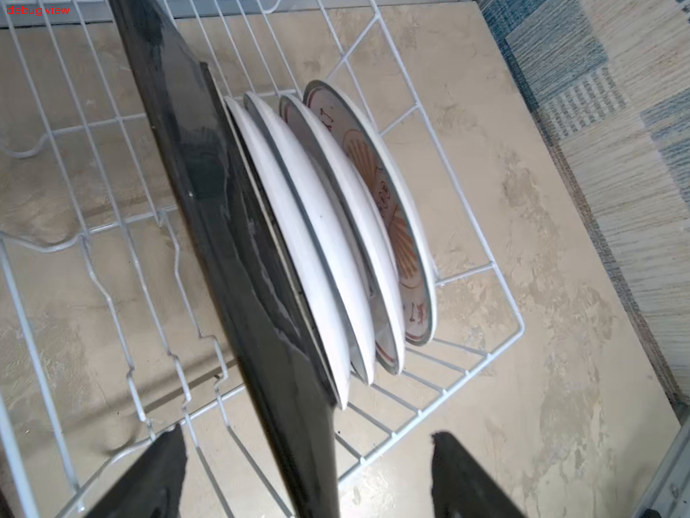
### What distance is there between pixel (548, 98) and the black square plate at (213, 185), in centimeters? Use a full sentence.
A straight line from pixel (548, 98) to the black square plate at (213, 185) would be 70.5 cm long.

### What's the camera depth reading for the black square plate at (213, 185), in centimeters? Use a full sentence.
From the lens, the black square plate at (213, 185) is about 11.0 cm away.

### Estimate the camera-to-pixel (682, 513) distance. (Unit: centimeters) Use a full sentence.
The camera is separated from pixel (682, 513) by 56.1 cm.

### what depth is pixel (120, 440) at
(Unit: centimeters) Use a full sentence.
From where the picture was taken, pixel (120, 440) is about 25.5 cm away.

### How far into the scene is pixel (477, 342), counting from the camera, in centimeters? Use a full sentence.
Pixel (477, 342) lies at roughly 45.0 cm from the camera.

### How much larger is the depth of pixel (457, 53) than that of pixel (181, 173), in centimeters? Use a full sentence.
Depth-wise, pixel (457, 53) exceeds pixel (181, 173) by 46.4 cm.

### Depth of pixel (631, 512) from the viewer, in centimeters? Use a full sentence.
Pixel (631, 512) lies at roughly 51.2 cm from the camera.

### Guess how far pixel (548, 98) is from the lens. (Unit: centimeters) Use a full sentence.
The distance from the camera to pixel (548, 98) is 65.1 cm.

